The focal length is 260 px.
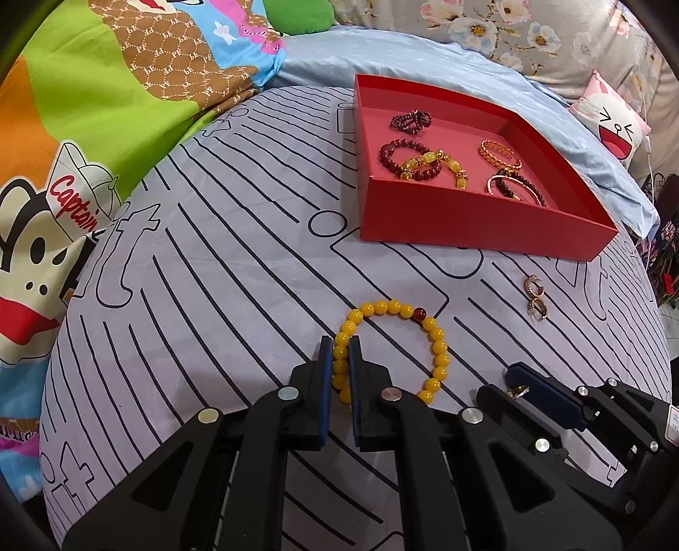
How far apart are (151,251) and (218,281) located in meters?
0.066

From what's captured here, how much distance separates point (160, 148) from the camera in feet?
0.685

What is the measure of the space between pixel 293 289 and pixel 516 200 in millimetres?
141

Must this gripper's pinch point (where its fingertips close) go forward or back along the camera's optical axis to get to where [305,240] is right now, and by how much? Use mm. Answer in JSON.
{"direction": "forward", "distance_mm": 32}

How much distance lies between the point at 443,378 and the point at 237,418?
10.0 cm

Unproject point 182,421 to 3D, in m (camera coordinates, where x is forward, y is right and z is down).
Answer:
(0.099, -0.079, 0.073)

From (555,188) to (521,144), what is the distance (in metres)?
0.094

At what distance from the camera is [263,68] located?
0.320 m

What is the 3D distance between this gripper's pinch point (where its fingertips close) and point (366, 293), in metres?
0.033

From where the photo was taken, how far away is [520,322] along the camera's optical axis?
0.139 m

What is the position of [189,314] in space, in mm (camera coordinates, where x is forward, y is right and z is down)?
(129, -85, 22)

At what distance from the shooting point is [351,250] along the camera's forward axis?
0.526 feet

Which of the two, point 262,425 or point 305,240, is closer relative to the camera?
point 262,425

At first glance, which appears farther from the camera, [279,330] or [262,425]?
[279,330]

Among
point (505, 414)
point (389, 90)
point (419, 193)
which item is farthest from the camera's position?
point (389, 90)

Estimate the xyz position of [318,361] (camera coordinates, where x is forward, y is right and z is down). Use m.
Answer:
(0.098, -0.008, 0.034)

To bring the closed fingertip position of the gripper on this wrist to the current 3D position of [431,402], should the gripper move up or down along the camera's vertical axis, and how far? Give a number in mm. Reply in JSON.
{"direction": "down", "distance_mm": 29}

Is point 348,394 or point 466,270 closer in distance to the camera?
point 348,394

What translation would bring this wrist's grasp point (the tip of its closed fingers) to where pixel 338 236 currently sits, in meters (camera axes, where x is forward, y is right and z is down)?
(0.035, -0.001, -0.060)

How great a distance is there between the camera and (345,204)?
0.183m

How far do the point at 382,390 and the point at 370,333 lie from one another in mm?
55

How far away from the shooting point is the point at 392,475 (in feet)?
0.308

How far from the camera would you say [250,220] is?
0.556 ft

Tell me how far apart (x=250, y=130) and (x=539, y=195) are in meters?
0.319

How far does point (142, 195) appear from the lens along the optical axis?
178mm

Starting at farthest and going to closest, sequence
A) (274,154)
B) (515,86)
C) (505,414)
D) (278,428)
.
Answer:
(515,86), (274,154), (505,414), (278,428)

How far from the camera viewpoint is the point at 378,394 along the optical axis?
0.258 feet
